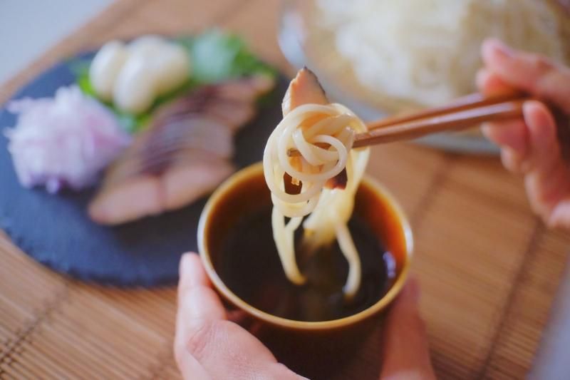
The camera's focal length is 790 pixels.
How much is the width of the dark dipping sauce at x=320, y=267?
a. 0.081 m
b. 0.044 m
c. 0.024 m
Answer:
a
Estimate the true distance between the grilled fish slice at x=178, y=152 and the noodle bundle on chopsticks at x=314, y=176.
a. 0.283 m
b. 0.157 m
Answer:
b
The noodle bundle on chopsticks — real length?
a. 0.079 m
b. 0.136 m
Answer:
a
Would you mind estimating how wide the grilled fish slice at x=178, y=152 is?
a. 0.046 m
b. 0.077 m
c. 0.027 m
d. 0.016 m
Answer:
a
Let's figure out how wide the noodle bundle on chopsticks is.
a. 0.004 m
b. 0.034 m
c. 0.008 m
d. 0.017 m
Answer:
b
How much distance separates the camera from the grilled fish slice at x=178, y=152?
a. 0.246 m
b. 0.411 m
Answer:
b
